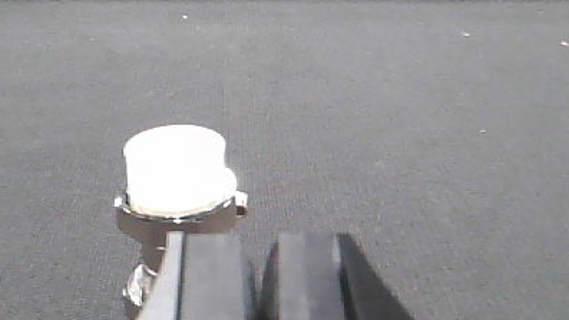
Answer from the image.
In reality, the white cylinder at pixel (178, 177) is 3.8 cm wide.
